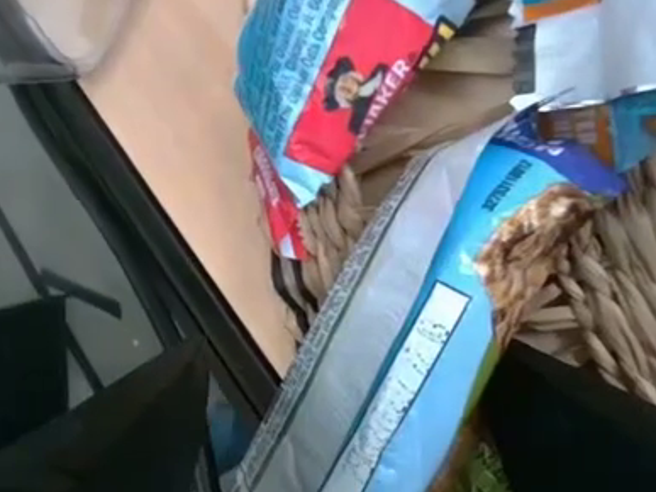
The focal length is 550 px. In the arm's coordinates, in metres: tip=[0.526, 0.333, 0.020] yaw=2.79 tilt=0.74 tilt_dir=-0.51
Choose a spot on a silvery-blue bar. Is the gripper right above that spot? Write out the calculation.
Silvery-blue bar: at (380, 406)
Where the gripper would land: (346, 356)
Offset right in the picture ~ 0.022 m
Offset up in the picture ~ 0.006 m, after correcting for the viewing angle (in raw pixels, the point is below the landing spot)
Picture right, in the arm's axes = (cos(yaw), sin(yaw)) = (cos(2.79), sin(2.79)) = (-0.939, 0.344)
Picture up, in the arm's axes = (-sin(yaw), cos(yaw)) = (-0.344, -0.939)
Move = offset right * picture right + offset up * picture up = 0.022 * (-0.939, 0.344) + 0.006 * (-0.344, -0.939) = (-0.023, 0.002) m
New position = tip + move = (0.526, 0.333) + (-0.023, 0.002) = (0.503, 0.335) m
Length of the move = sqrt((-0.023)**2 + 0.002**2) = 0.023 m
Lined up (within 0.02 m)? 0.023 >= 0.02, so no
